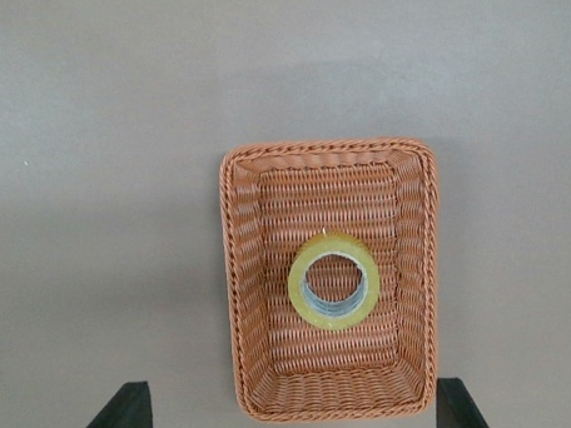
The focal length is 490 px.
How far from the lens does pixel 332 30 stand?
0.564 metres

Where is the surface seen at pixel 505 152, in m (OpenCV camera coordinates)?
(0.270, -0.076, 0.574)

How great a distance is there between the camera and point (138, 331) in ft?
2.107

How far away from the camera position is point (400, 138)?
0.523m

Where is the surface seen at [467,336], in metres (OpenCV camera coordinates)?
(0.239, 0.160, 0.617)

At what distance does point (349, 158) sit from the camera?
57.3 cm

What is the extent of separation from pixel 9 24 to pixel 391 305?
573 mm

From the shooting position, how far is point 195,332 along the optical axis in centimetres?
63.7

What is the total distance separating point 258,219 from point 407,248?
0.187 m

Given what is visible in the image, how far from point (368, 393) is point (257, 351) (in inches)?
5.96

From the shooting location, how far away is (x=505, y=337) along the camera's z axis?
2.013 feet

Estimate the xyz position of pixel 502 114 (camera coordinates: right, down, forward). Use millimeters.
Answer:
(264, -121, 566)

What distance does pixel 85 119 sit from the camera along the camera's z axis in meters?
0.602

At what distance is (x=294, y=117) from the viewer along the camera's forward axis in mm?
585

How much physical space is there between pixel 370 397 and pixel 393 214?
0.233 m

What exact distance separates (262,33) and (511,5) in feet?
0.964

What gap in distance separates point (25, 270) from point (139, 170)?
19.9cm

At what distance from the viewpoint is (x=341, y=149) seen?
1.768ft
